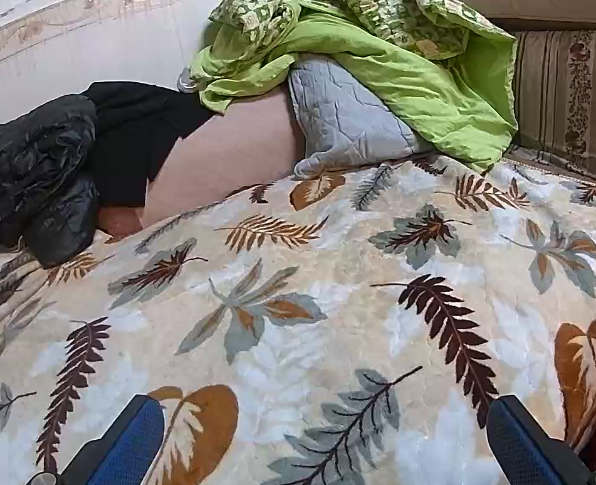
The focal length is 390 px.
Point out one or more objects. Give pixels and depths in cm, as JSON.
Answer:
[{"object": "grey pillow", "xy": [348, 120], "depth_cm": 74.8}, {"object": "green quilt", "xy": [360, 32], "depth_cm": 79.3}, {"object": "leaf-patterned blanket", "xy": [266, 321], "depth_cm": 37.7}, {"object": "black jacket", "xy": [34, 177], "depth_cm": 61.7}]

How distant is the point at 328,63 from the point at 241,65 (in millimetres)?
199

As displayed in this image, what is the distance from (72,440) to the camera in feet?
0.852

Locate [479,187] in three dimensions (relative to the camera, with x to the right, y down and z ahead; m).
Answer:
(0.290, -0.095, 0.569)

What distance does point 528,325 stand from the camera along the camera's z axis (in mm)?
298

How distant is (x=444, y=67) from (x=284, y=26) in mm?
389

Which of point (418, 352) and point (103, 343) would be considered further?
point (103, 343)

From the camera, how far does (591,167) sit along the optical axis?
58.7 centimetres

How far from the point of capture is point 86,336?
0.400 meters

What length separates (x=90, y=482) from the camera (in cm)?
6.3

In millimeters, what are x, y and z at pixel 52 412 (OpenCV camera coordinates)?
(-243, 155, 293)

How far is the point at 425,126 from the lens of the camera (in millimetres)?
750

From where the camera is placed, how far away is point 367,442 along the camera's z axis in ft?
0.760

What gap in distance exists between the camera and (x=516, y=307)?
321 millimetres

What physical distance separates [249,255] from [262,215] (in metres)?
0.147

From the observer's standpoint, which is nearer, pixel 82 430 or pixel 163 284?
pixel 82 430

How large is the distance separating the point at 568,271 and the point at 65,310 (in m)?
0.635

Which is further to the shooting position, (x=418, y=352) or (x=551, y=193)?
(x=551, y=193)
